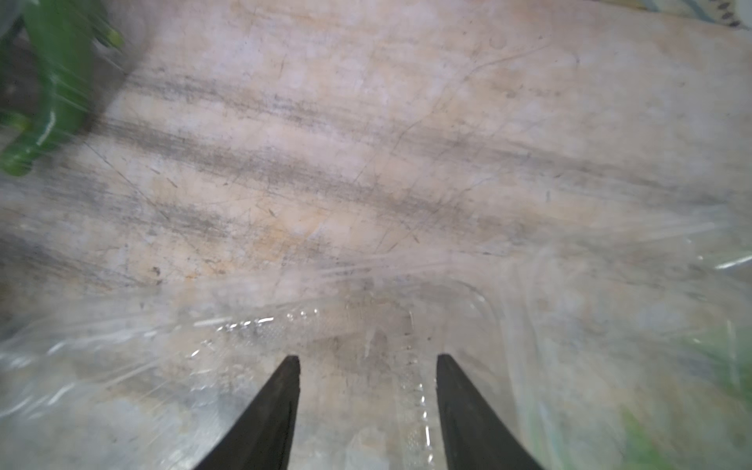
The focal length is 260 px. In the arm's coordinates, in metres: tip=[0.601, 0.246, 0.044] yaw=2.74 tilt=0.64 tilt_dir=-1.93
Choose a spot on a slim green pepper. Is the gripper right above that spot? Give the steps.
Slim green pepper: pixel (56, 20)
Where the gripper would land: (370, 353)
Gap right in the image ≈ -0.136 m
Gap up in the image ≈ 0.133 m
Image right, in the arm's axes = (cos(yaw), sin(yaw)) = (cos(2.74), sin(2.74)) = (-0.920, 0.391)
Image up, in the arm's axes = (-sin(yaw), cos(yaw)) = (-0.391, -0.920)
Move = gap right × image right + gap up × image up = -0.136 × (-0.920, 0.391) + 0.133 × (-0.391, -0.920) = (0.073, -0.176) m
Goal = tip + move = (0.601, 0.246) + (0.073, -0.176) = (0.674, 0.070) m
Length of the move = √(0.073² + (-0.176)²) = 0.191 m
Lined up (within 0.02 m)? 0.191 ≥ 0.02, so no
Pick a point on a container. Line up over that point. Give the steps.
Container: pixel (596, 335)
Where the gripper would land: (370, 353)
Gap right in the image ≈ 0.101 m
Gap up in the image ≈ 0.009 m
Image right, in the arm's axes = (cos(yaw), sin(yaw)) = (cos(2.74), sin(2.74)) = (-0.920, 0.391)
Image up, in the arm's axes = (-sin(yaw), cos(yaw)) = (-0.391, -0.920)
Move = gap right × image right + gap up × image up = 0.101 × (-0.920, 0.391) + 0.009 × (-0.391, -0.920) = (-0.096, 0.031) m
Goal = tip + move = (0.601, 0.246) + (-0.096, 0.031) = (0.505, 0.277) m
Length of the move = √((-0.096)² + 0.031²) = 0.101 m
Lined up before moving (within 0.02 m)? 0.101 ≥ 0.02, so no
